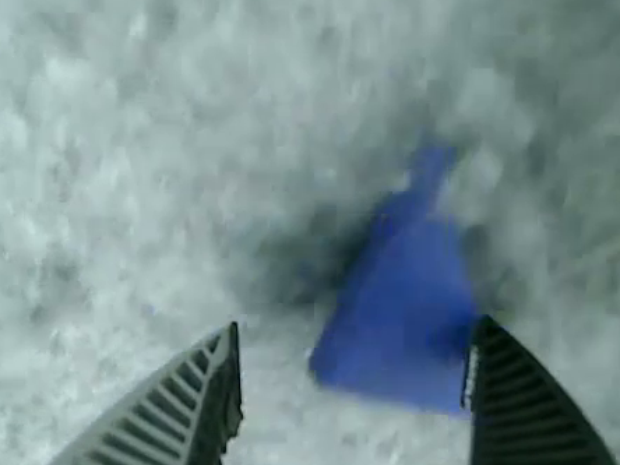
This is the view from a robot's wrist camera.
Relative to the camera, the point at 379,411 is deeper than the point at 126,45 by 3.4 cm.
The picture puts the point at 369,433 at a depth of 13.9 cm.
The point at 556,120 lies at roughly 10.9 cm from the camera.
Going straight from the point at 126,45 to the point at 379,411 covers 8.9 cm.
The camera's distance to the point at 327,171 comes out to 11.2 cm.
